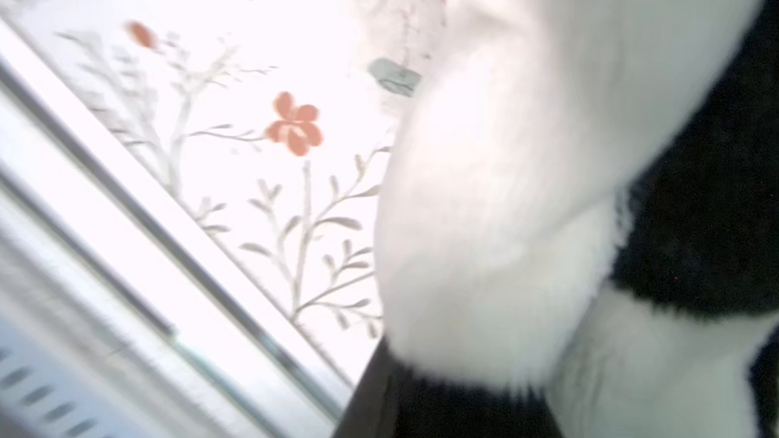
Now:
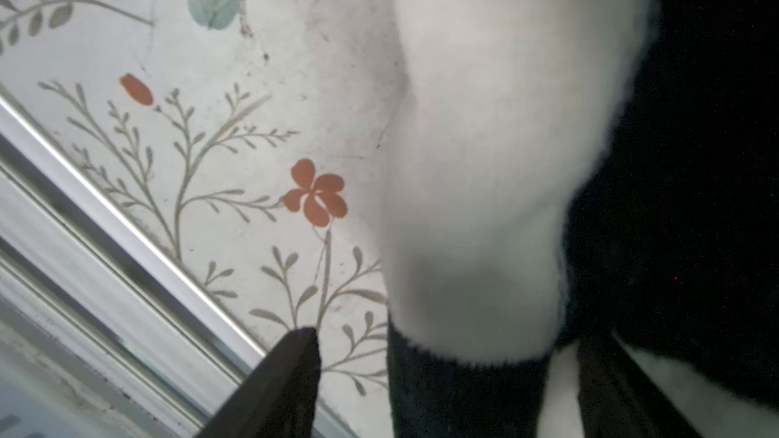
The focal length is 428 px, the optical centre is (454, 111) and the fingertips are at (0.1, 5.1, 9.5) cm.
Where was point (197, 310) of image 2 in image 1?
[192, 247]
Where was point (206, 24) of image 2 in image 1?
out of view
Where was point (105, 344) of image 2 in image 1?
[110, 288]
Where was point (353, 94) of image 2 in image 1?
[323, 29]
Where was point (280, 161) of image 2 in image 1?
[263, 95]
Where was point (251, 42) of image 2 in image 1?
out of view
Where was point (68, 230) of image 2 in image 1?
[82, 173]
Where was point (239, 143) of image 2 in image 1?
[228, 80]
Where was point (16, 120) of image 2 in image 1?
[39, 70]
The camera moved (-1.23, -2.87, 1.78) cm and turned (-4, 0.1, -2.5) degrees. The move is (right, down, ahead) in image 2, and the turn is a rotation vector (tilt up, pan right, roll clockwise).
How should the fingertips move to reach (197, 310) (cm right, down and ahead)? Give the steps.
Same point in image 1: (192, 247)
Lens distortion: small
With the camera's turn undone = (192, 247) rotated by (4, -0.1, 2.5) degrees = (191, 204)
Disparity in y = 204 - 310 = -106 px
Pixels from centre = 204 - 111 = 93 px
Depth = (focal length * move down - pixels from centre * move ahead) / disparity = (428 * (-2.87) - 93 * 1.78) / (-106) = (-1228.36 - 165.54) / (-106) = -1393.9 / (-106) = 13.2 cm
Right of the camera ~ -8.0 cm
Down from the camera ~ 5.7 cm
From the fingertips = (right, down, depth) - fingertips = (-8.0, 5.7, 13.2) - (0.1, 5.1, 9.5) = (-8.1, 0.6, 3.7) cm
Between the fingers? no
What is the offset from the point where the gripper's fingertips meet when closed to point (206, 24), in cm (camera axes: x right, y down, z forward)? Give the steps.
Same point in image 1: out of view, so can't triangulate
Depth ~ 10.0 cm
Right of the camera = (x - centre x) * depth / focal length = (206 - 454) * 10.0 / 428 = -5.8 cm
Down from the camera = (y - centre y) * depth / focal length = (24 - 111) * 10.0 / 428 = -2.0 cm
From the fingertips = (right, down, depth) - fingertips = (-5.8, -2.0, 10.0) - (0.1, 5.1, 9.5) = (-5.9, -7.1, 0.5) cm
Between the fingers? no
